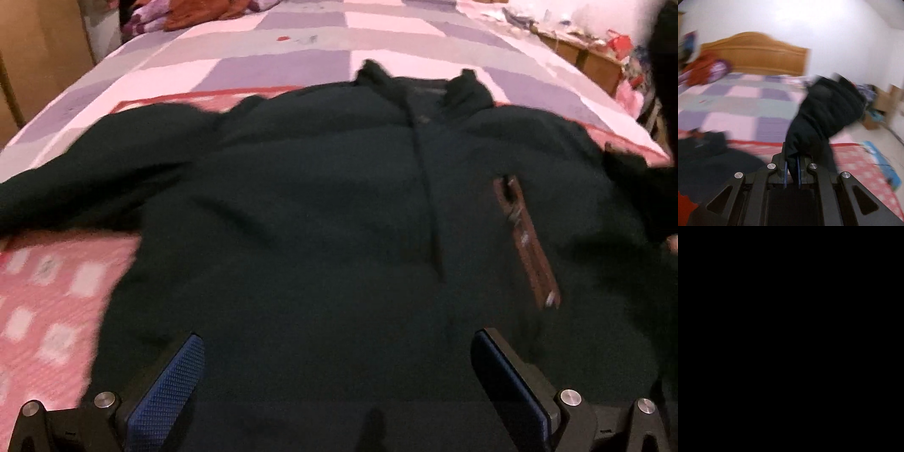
how far away is point (789, 120) from the camera in this shot
~2.3 feet
Nearer to camera: point (775, 183), or point (880, 108)?
point (775, 183)
how far away is point (720, 80) from the camera in this shot
~4.0 feet
From this vantage point, how far off is point (810, 33)?
~5.1 feet
